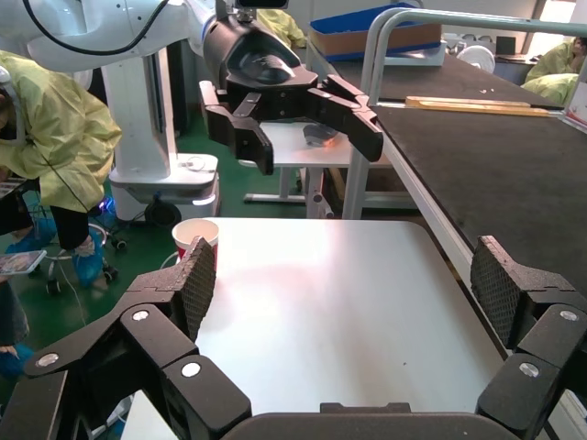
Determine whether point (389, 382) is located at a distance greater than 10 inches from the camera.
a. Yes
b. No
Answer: a.
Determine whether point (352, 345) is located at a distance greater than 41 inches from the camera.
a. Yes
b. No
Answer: b.
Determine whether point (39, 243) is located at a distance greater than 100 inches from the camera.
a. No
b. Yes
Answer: a.
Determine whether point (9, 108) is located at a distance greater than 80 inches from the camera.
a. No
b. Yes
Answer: a.
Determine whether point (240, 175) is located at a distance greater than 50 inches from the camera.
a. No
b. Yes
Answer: b.
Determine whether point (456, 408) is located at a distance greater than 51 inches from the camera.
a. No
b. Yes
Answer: a.
